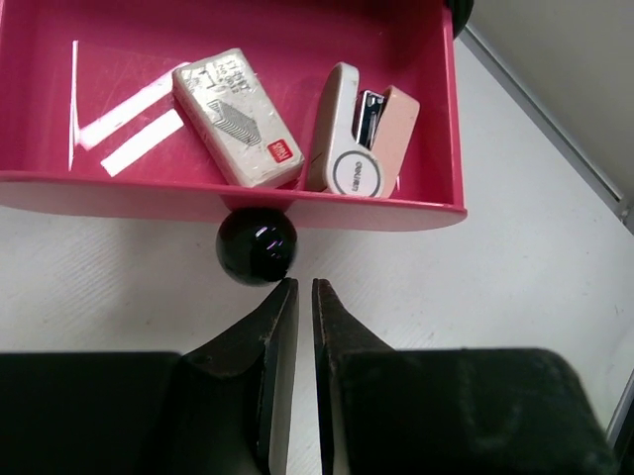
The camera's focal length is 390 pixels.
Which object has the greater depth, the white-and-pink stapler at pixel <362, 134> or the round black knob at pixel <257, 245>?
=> white-and-pink stapler
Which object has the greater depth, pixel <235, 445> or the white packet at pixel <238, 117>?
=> white packet at pixel <238, 117>
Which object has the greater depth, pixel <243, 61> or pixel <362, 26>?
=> pixel <362, 26>
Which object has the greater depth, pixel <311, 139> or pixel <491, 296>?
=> pixel <491, 296>
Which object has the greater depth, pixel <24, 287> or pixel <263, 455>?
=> pixel <24, 287>
